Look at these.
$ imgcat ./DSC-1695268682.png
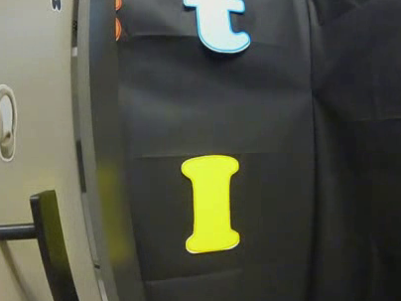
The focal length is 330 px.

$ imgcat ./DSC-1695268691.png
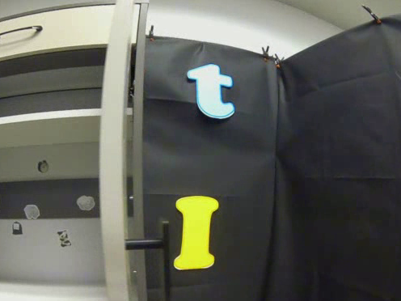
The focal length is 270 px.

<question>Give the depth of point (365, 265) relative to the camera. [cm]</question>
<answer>49.0 centimetres</answer>
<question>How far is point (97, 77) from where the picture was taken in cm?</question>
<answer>50.9 centimetres</answer>
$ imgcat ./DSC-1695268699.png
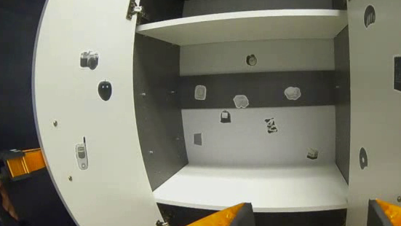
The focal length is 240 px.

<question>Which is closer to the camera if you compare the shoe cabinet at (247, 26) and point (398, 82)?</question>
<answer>point (398, 82)</answer>
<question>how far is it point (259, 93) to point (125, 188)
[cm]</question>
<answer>41.6 centimetres</answer>
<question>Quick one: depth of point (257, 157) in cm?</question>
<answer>62.0 centimetres</answer>
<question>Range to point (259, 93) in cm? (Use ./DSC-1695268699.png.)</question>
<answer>59.0 centimetres</answer>
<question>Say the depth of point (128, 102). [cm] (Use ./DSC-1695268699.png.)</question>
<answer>42.1 centimetres</answer>
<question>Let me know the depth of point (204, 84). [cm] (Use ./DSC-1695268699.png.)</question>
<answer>63.0 centimetres</answer>
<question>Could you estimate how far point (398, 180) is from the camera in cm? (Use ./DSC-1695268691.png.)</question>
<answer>46.8 centimetres</answer>
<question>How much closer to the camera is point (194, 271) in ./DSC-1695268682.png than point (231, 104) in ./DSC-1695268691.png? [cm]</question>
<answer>17.6 centimetres</answer>
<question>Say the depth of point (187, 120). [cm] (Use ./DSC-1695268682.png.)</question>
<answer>69.2 centimetres</answer>
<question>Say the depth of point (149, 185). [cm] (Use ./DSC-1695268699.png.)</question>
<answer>46.6 centimetres</answer>
